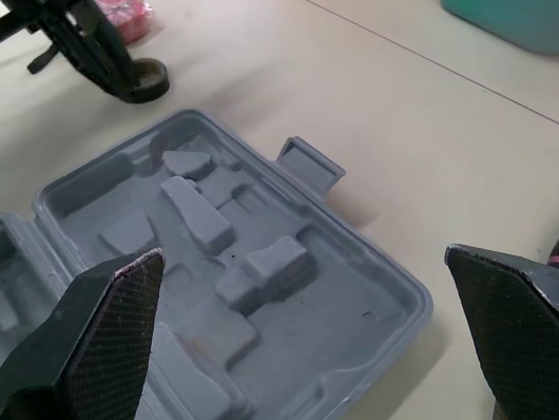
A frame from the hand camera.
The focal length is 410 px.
Input: Would you say the pink tape measure at (124, 2) lies more than 50 cm from where the camera is? Yes or no?
Output: No
Input: Checking: how far is pixel (191, 123) from my camera right now? (in cm) Tell me briefly.
Output: Around 27.4 cm.
Input: For my depth test, please say which of pixel (334, 288) and pixel (35, 336) is the farther object. Tell me briefly.
Output: The farther one is pixel (334, 288).
Input: Less than 11 cm from the camera: is that where pixel (305, 401) is? Yes or no?
Output: No
Input: whether pixel (127, 308) is farther from the viewer than pixel (217, 58)
Yes or no?
Output: No
Input: Camera-to-pixel (6, 65) range? (in cm) Tell me briefly.
Output: Roughly 34.2 cm from the viewpoint.
